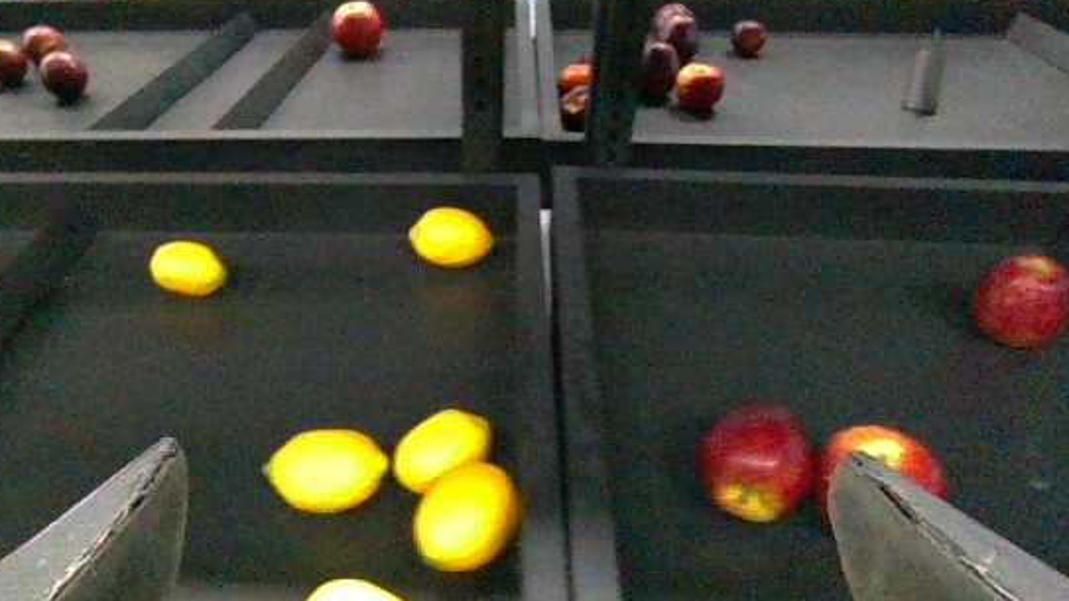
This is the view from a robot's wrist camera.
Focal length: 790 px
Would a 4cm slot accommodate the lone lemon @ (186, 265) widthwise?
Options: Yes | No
No

